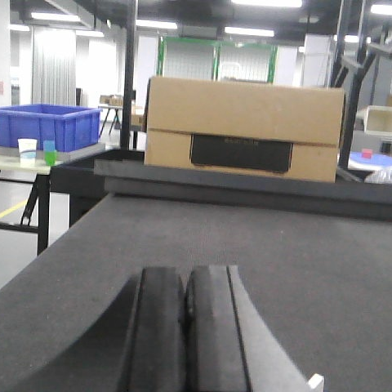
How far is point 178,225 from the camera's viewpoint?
782mm

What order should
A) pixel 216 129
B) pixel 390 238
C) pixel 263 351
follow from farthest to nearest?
pixel 216 129
pixel 390 238
pixel 263 351

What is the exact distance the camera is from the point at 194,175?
970 millimetres

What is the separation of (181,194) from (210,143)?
0.14 meters

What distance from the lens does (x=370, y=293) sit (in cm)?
57.2

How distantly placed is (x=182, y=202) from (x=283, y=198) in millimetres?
246

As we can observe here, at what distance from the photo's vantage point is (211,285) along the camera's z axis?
102 millimetres

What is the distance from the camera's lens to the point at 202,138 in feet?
3.18

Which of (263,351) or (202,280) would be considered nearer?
(263,351)

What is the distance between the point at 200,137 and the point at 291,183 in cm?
24.1

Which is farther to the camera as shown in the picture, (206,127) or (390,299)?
(206,127)

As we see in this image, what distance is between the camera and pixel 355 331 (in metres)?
0.47

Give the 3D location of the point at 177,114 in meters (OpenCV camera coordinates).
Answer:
(-0.046, -0.197, 0.961)

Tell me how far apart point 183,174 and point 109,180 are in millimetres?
186

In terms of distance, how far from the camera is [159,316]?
0.294 feet

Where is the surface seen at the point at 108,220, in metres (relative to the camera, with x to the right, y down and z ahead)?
(-0.171, 0.047, 0.781)

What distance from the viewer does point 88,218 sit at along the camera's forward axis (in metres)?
0.78

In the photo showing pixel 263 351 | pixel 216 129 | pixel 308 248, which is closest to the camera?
pixel 263 351

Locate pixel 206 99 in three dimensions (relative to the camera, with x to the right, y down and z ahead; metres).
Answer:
(0.024, -0.230, 0.951)

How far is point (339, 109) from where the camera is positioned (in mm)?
989

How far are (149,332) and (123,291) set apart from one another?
0.059ft

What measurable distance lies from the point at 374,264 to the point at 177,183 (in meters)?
0.48

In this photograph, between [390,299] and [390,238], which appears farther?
[390,238]
